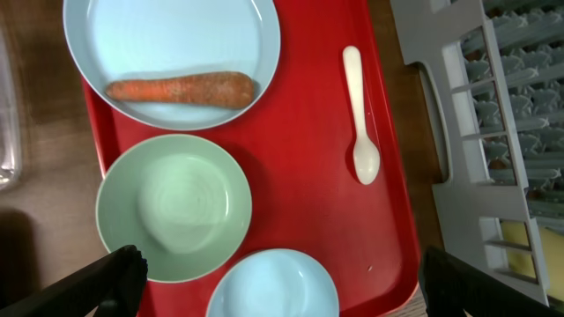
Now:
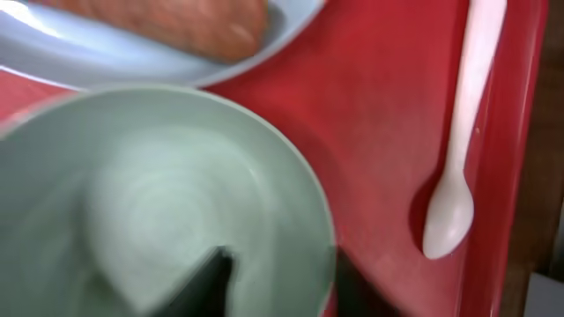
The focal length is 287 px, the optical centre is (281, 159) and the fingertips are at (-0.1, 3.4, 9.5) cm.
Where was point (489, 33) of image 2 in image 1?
[355, 68]
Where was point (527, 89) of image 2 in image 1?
[383, 90]
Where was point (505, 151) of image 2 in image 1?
[383, 120]
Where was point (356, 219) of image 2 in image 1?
[319, 172]
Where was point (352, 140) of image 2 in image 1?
[305, 133]
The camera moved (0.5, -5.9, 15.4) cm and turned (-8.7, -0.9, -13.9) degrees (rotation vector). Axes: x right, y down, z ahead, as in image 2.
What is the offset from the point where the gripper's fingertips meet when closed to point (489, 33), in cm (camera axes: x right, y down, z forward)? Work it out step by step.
In image 1: (355, 68)
Lens distortion: small
With the camera's turn undone = (355, 68) rotated by (8.7, 0.9, 13.9) degrees = (391, 40)
Parallax in x = 391 - 489 = -98 px
Pixels from centre = 391 - 281 = 110 px
Depth = (focal length * move right - pixels from centre * move ahead) / parallax = (287 * 0.5 - 110 * 15.4) / (-98) = (143.5 - 1694) / (-98) = -1550.5 / (-98) = 15.8 cm
Right of the camera ~ 11.6 cm
Down from the camera ~ -7.0 cm
Offset = (right, down, depth) - fingertips = (11.6, -7.0, 15.8) - (-0.1, 3.4, 9.5) = (11.7, -10.4, 6.3) cm
Would closing now pinch that exact spot? no
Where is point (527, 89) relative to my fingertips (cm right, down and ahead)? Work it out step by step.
In image 1: (383, 90)
Lens distortion: small
With the camera's turn undone = (383, 90) rotated by (8.7, 0.9, 13.9) degrees = (412, 71)
Parallax in x = 412 - 527 = -115 px
Pixels from centre = 412 - 281 = 131 px
Depth = (focal length * move right - pixels from centre * move ahead) / parallax = (287 * 0.5 - 131 * 15.4) / (-115) = (143.5 - 2017.4) / (-115) = -1873.9 / (-115) = 16.3 cm
Right of the camera ~ 14.2 cm
Down from the camera ~ -4.0 cm
Offset = (right, down, depth) - fingertips = (14.2, -4.0, 16.3) - (-0.1, 3.4, 9.5) = (14.3, -7.4, 6.8) cm
Would closing now pinch that exact spot? no
